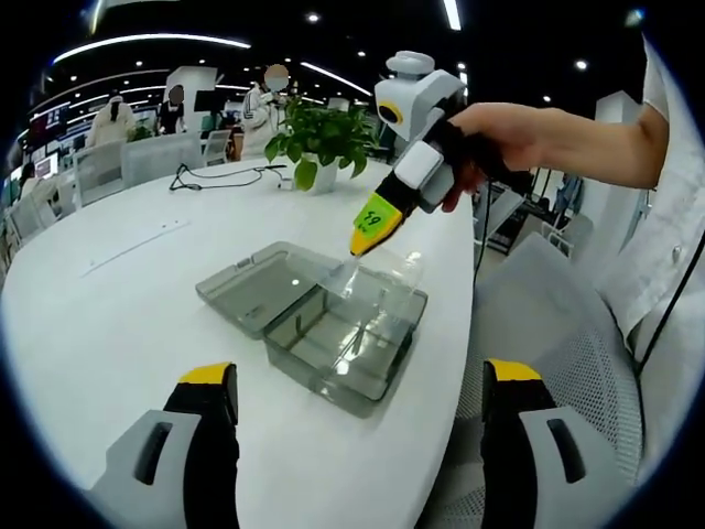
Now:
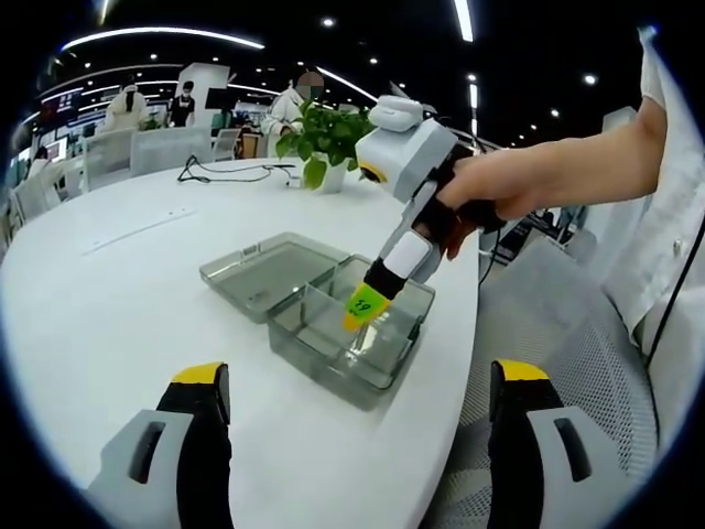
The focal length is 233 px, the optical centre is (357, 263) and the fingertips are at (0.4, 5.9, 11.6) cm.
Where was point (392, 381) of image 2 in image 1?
[386, 390]
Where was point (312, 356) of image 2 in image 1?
[307, 370]
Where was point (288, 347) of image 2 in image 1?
[284, 361]
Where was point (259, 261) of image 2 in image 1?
[253, 274]
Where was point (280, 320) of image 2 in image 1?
[274, 336]
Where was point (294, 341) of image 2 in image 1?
[289, 356]
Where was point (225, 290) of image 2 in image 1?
[221, 307]
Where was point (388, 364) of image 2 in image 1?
[383, 370]
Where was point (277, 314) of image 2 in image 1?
[272, 330]
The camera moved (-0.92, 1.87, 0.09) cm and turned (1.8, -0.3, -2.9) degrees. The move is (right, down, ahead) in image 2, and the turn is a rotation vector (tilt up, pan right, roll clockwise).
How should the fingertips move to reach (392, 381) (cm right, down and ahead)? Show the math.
In image 1: (386, 390)
Lens distortion: too large to triangulate
Depth ~ 14.7 cm
Right of the camera ~ 2.5 cm
Down from the camera ~ 8.4 cm
Offset = (right, down, depth) - fingertips = (2.5, 8.4, 14.7) - (0.4, 5.9, 11.6) = (2.1, 2.5, 3.1) cm
Between the fingers? no
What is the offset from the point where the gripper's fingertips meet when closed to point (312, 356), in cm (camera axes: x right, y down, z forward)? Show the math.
In image 1: (307, 370)
Lens distortion: too large to triangulate
Depth ~ 16.1 cm
Right of the camera ~ -3.4 cm
Down from the camera ~ 7.0 cm
Offset = (right, down, depth) - fingertips = (-3.4, 7.0, 16.1) - (0.4, 5.9, 11.6) = (-3.8, 1.1, 4.5) cm
Between the fingers? no
